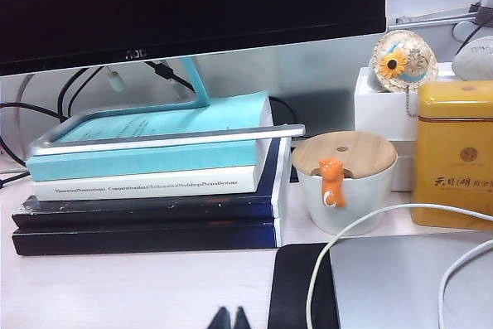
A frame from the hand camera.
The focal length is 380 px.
Prompt: To get the grey laptop onto the yellow tin at pixel (470, 121), is the required image direction down or up?
Response: Up.

Prompt: Is the grey laptop sitting left or right of the yellow tin at pixel (470, 121) in the photo?
Response: Left.

Prompt: Would advancing the gripper 110 mm along its pointing direction carry the fingertips beyond the point level with the yellow tin at pixel (470, 121)?
Response: No.

